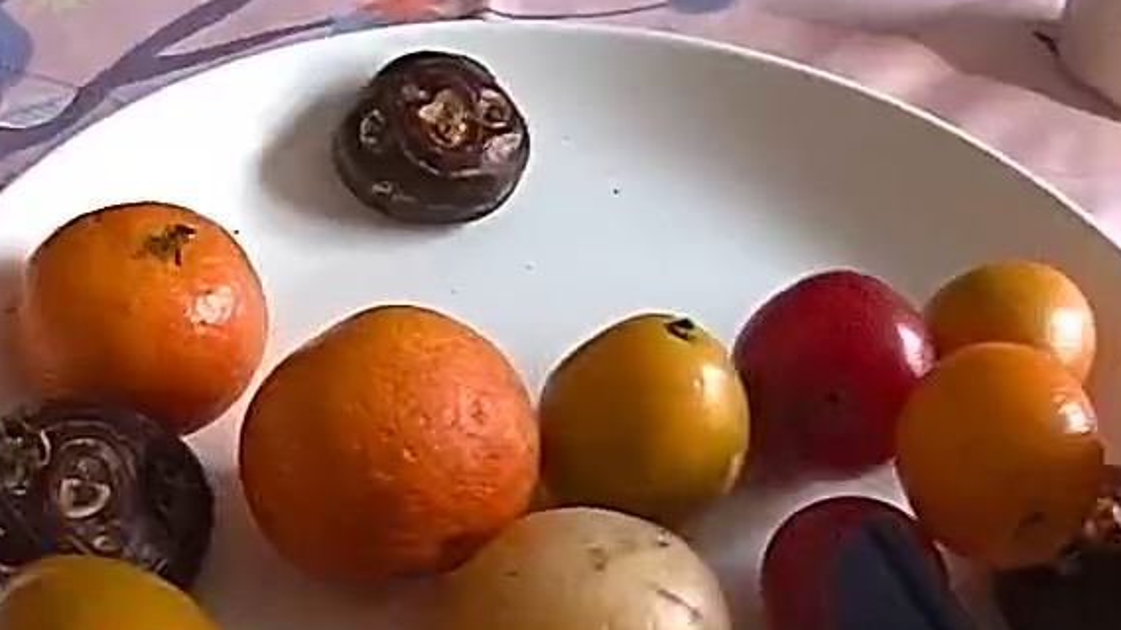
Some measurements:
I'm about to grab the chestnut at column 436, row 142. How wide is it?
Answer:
Looks like 41 mm.
